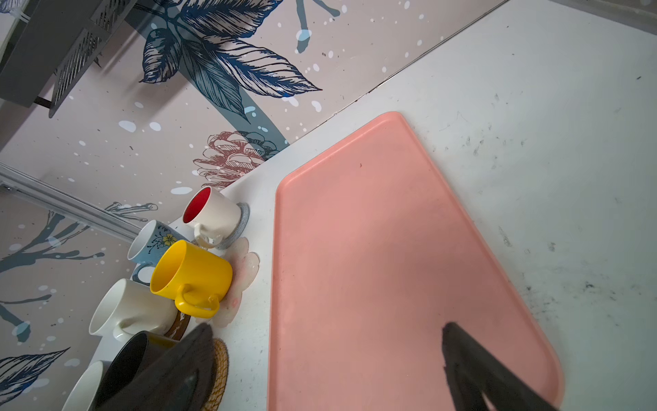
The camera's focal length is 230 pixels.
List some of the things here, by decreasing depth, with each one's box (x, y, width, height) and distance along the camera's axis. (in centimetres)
1. gray coaster: [216, 203, 34, 47], 48.8 cm
2. light blue floral mug: [127, 220, 58, 66], 45.1 cm
3. white mug: [183, 187, 59, 61], 44.7 cm
4. pink flower-shaped coaster: [194, 237, 65, 91], 42.0 cm
5. white mug: [89, 279, 88, 63], 36.9 cm
6. yellow mug: [150, 240, 83, 78], 35.4 cm
7. woven coaster: [202, 339, 27, 72], 33.5 cm
8. white mug: [62, 361, 49, 50], 33.5 cm
9. black mug: [96, 331, 83, 76], 29.6 cm
10. pink tray: [268, 113, 296, 298], 28.8 cm

